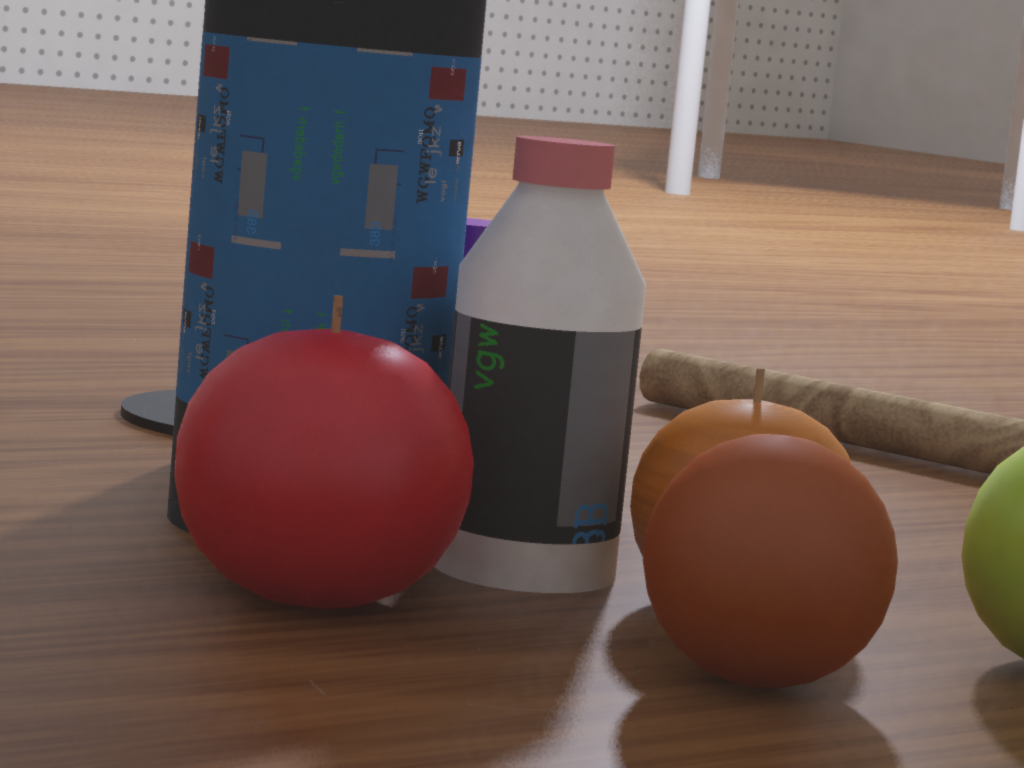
Operator: Range to the bottle at pixel (547, 376)? Tell me briefly.
Robot: Approximately 0.683 metres.
Operator: Next, the distance between the point at (521, 399) and the bottle at pixel (547, 376). Tell me briefly.
Robot: Estimated: 0.010 metres.
Operator: Let me know the depth of the ball at pixel (770, 561). Tell me briefly.
Robot: Looks like 0.579 metres.
